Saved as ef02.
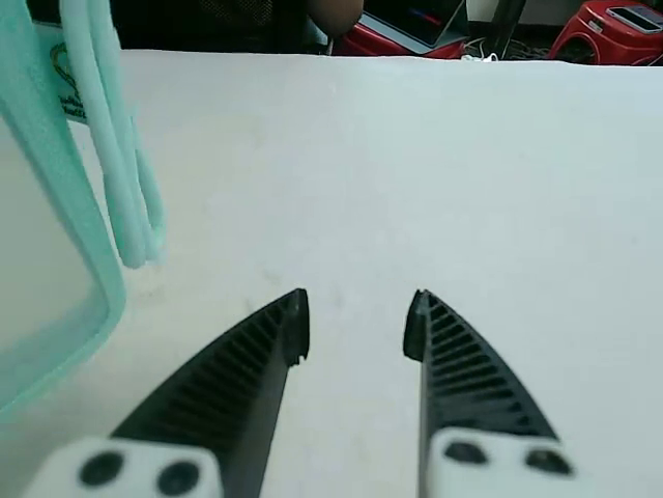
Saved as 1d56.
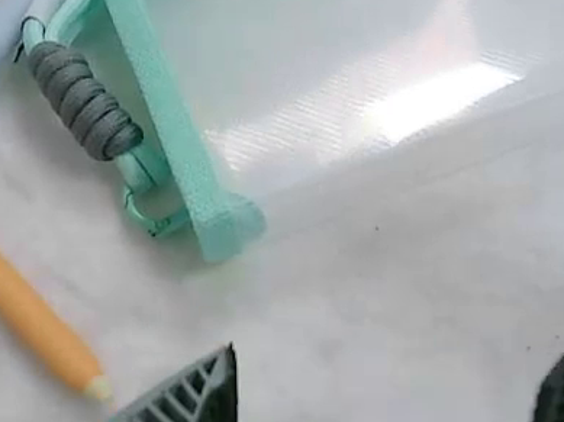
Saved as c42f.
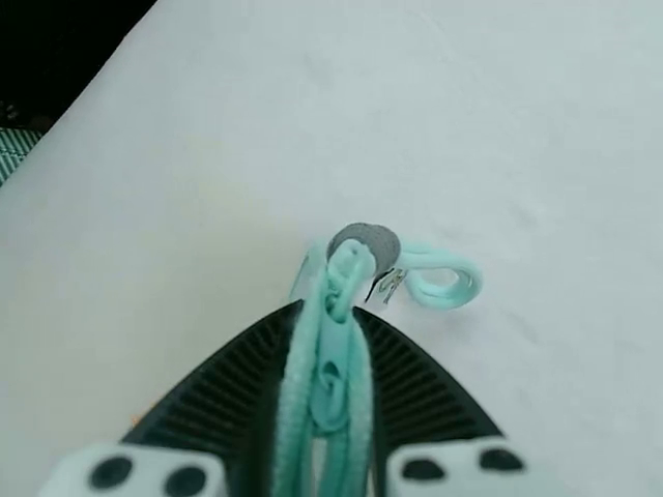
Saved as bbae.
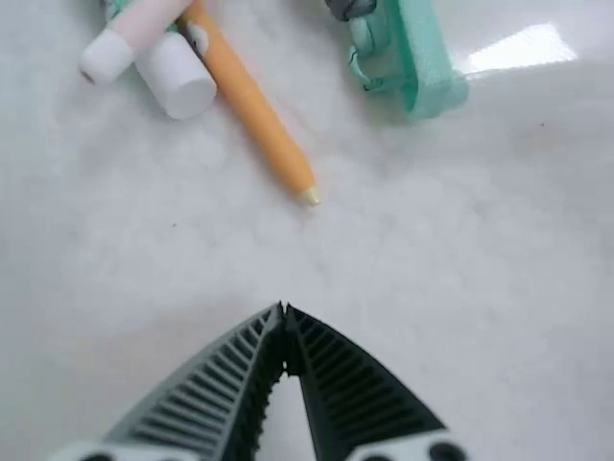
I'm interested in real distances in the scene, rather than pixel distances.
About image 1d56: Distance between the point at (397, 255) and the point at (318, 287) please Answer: About 25 mm.
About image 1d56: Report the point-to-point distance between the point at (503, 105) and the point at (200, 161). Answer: About 102 mm.
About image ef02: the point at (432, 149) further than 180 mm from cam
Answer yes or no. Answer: Yes.
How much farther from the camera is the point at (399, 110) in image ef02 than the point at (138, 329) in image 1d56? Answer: 256 mm.
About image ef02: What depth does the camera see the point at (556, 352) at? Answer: About 266 mm.
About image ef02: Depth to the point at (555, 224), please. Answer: About 348 mm.
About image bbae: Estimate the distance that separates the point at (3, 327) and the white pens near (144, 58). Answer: About 102 mm.
